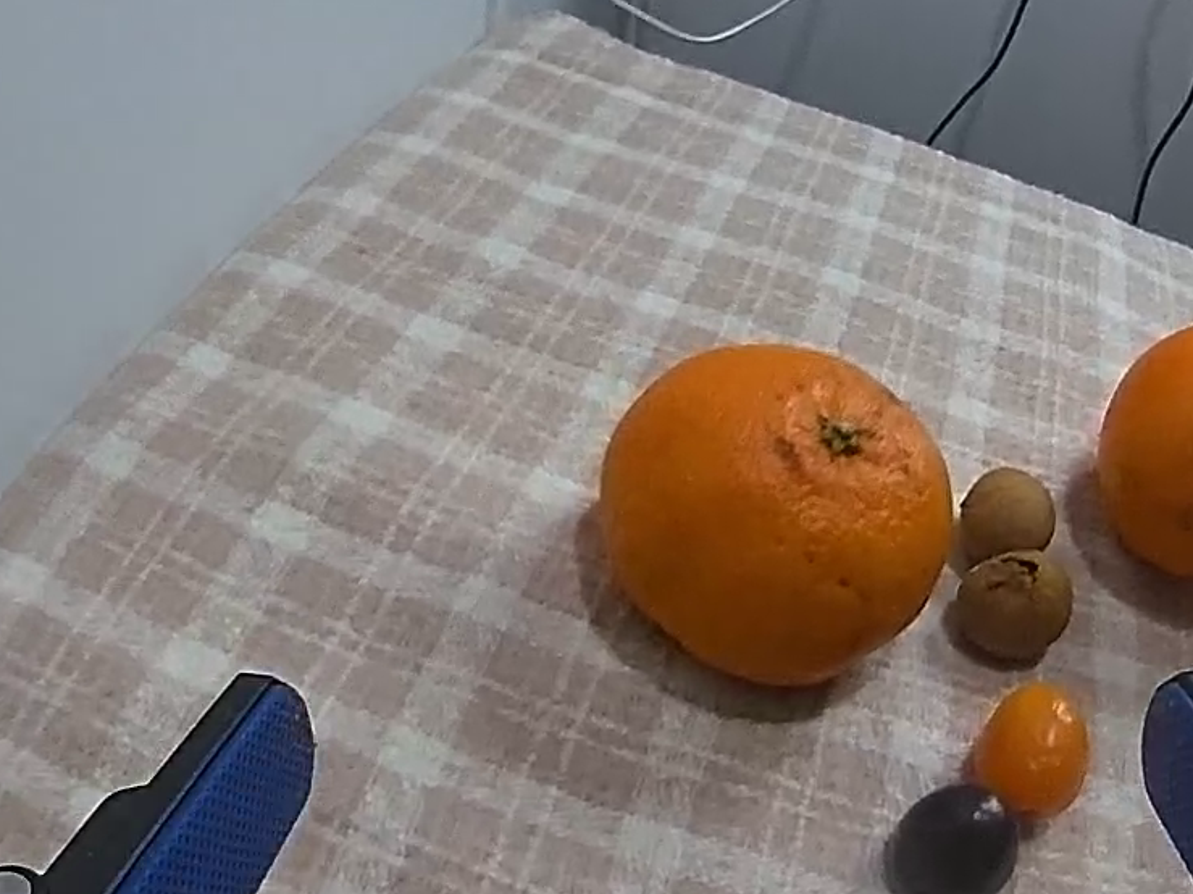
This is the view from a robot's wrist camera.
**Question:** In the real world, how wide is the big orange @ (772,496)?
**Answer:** Around 7.0cm across.

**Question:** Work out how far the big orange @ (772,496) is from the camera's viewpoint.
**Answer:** Estimated at 18.0cm.

